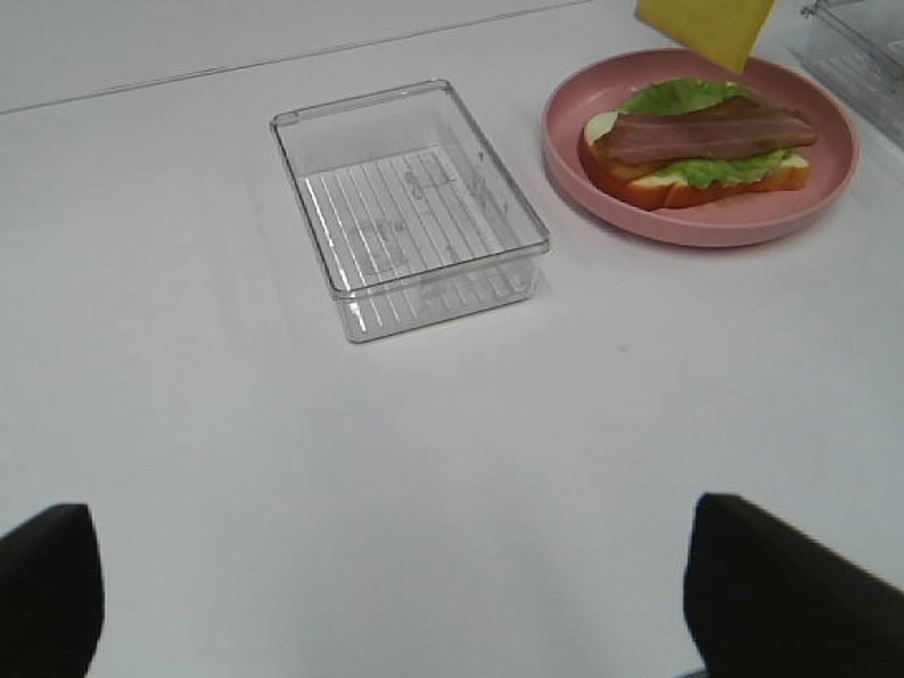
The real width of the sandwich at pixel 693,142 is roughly 15 cm.
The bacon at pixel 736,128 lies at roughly 54 cm from the camera.
